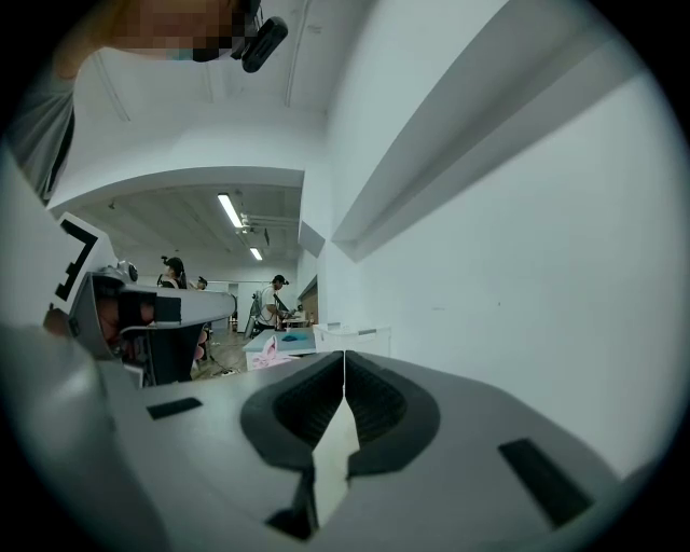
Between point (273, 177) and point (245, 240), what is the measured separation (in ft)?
11.073

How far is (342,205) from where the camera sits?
0.767 meters

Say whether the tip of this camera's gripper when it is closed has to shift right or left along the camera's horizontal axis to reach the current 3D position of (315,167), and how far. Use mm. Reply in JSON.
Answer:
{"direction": "left", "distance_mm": 215}

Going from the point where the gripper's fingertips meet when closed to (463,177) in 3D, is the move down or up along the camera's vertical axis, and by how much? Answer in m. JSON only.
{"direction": "up", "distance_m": 0.300}

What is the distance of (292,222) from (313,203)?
2.427 m

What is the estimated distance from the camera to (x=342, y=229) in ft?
2.808

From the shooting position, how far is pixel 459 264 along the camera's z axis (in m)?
0.362

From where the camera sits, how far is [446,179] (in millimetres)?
378

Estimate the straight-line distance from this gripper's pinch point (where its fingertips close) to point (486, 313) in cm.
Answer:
37.2

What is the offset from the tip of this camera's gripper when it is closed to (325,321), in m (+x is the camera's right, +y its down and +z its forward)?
(-0.111, 0.244, 0.862)

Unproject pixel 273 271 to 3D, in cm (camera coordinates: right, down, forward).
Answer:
(-241.5, -7.6, 528.1)

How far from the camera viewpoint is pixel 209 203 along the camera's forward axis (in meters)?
2.810

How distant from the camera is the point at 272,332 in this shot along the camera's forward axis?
6.204 feet

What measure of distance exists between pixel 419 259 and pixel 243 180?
1.488m

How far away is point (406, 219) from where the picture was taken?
558 millimetres

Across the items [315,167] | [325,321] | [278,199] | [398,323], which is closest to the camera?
[398,323]

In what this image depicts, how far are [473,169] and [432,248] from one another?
0.241m

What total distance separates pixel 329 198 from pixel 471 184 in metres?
0.908

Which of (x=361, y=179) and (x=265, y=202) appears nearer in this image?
(x=361, y=179)

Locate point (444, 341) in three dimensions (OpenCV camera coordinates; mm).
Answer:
(279, 189, 392)

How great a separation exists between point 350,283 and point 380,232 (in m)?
0.374

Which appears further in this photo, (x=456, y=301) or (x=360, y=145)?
(x=360, y=145)

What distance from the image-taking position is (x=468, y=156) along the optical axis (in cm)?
29.9

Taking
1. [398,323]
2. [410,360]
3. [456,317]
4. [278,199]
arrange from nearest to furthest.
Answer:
[456,317] → [410,360] → [398,323] → [278,199]

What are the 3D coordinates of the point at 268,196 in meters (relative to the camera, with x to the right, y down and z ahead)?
(-1.507, -1.536, 2.920)

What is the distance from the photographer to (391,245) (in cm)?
65.5

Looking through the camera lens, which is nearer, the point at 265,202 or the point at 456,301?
the point at 456,301
